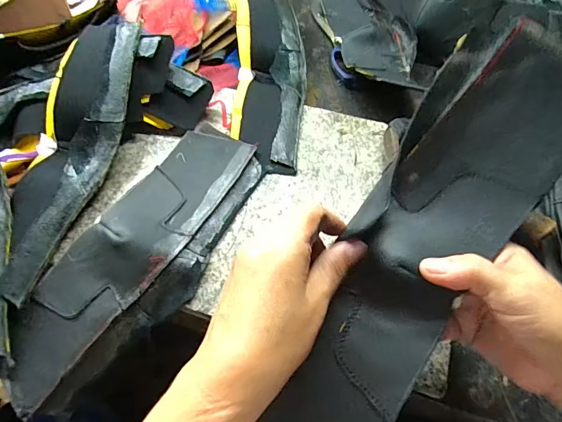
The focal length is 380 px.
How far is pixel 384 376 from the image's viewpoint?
23.6cm

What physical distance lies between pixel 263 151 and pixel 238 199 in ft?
0.209

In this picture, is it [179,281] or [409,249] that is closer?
[409,249]

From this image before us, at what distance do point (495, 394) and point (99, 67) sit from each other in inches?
18.84

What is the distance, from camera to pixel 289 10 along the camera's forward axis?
1.719 ft

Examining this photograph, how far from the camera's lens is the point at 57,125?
0.406m

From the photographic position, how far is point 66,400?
332 millimetres

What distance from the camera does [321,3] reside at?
60.6cm

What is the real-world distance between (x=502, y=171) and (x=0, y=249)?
41.9 cm

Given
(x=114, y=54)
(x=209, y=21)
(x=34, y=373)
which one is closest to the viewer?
(x=34, y=373)

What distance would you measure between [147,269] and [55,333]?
96 mm

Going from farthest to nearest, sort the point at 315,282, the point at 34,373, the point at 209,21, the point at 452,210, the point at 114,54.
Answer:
the point at 209,21 > the point at 114,54 > the point at 34,373 > the point at 452,210 > the point at 315,282

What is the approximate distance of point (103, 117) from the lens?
392 millimetres

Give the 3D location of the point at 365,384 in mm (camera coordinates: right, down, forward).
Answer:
(53, 109, 236)

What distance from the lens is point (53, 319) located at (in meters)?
0.333

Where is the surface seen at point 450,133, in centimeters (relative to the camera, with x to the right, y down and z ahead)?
(11.5, -5.3, 25.3)

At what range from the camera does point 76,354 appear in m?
0.320

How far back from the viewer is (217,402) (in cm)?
19.4

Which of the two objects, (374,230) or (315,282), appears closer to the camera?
(315,282)

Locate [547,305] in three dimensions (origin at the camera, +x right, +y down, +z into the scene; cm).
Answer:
(14.8, 5.2, 20.7)

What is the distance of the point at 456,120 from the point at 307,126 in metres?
0.212

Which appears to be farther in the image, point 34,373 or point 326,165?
point 326,165

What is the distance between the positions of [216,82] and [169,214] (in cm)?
21.4
